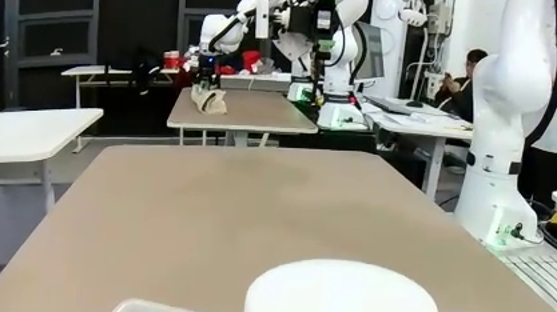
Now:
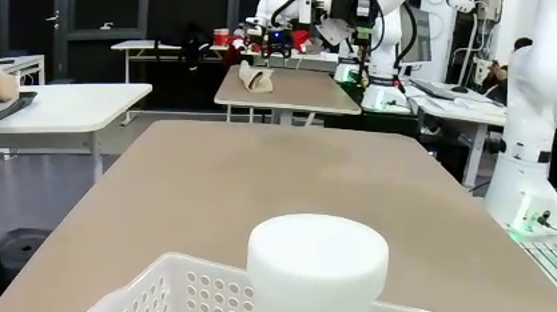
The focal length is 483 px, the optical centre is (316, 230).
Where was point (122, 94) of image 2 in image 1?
[72, 119]
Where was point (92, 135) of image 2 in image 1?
[42, 164]
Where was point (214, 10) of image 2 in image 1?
[163, 32]
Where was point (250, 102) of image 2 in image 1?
[204, 124]
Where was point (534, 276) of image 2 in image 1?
[525, 295]
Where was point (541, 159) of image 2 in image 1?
[512, 170]
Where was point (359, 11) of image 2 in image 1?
[320, 23]
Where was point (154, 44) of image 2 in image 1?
[104, 69]
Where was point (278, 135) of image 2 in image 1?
[235, 157]
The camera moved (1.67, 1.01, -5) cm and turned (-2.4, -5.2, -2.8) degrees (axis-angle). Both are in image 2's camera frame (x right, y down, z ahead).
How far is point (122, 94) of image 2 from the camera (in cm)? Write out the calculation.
In image 1: (72, 119)
Lens distortion: too large to triangulate
Depth ≈ 131.6 cm
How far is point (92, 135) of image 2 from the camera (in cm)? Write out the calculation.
In image 1: (42, 164)
Lens distortion: too large to triangulate
Depth ≈ 118.3 cm
